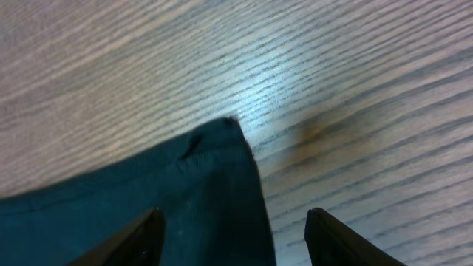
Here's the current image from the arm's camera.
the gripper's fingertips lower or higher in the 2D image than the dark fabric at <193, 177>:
lower
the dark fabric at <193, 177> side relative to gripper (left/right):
left
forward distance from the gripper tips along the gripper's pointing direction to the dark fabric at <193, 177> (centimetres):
6
